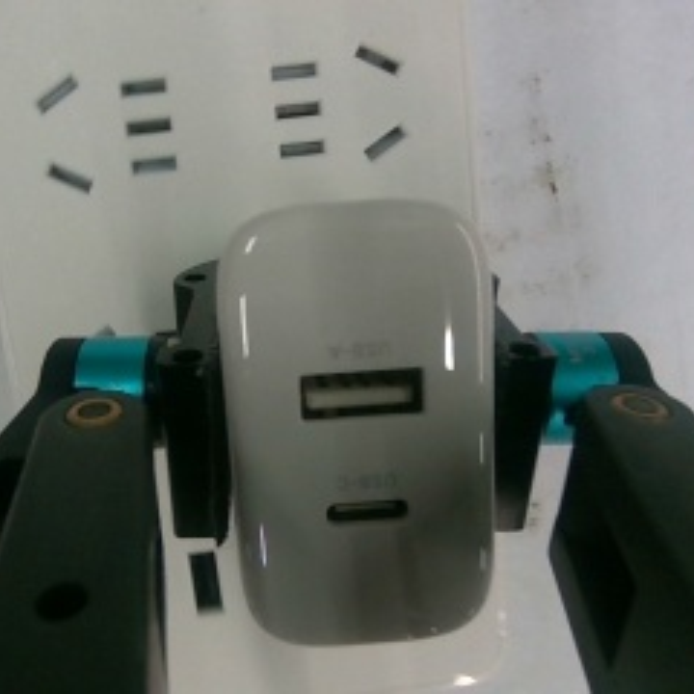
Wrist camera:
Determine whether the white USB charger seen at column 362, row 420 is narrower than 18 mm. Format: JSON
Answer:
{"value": false}
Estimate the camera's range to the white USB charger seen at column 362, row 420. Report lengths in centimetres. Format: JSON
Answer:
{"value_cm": 7.7}
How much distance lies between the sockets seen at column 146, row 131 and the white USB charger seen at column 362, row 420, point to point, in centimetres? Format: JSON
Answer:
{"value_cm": 6.3}
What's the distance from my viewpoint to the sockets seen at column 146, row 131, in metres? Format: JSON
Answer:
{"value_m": 0.106}
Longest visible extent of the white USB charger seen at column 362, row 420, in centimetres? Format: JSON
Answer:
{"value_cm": 5.7}
